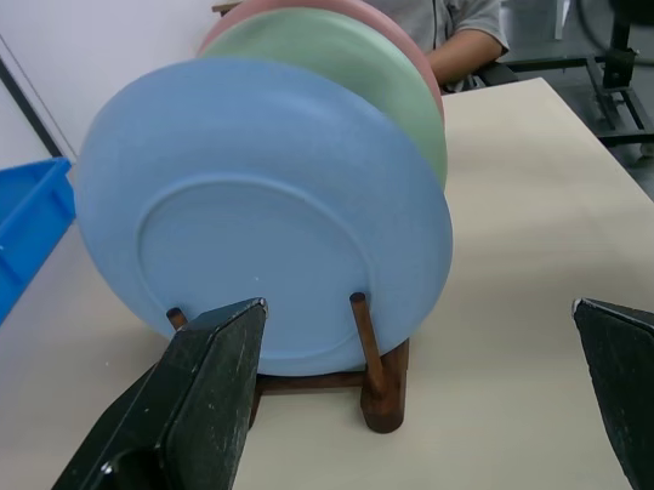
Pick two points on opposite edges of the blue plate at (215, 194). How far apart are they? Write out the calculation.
True size ≈ 17.4 cm
Edges: (84, 144), (444, 283)
Size in the image = √((444 − 84)² + (283 − 144)²) = 386 px
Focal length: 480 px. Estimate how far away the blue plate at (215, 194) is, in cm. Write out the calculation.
Depth = focal length × true size / size in the image = 480 × 17.4 / 386 = 21.6 cm
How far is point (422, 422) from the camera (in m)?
0.284
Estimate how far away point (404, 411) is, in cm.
29.1
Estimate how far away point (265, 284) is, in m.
0.232
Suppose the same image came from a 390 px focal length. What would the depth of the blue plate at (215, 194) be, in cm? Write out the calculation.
Depth = focal length × true size / size in the image = 390 × 17.4 / 386 = 17.6 cm
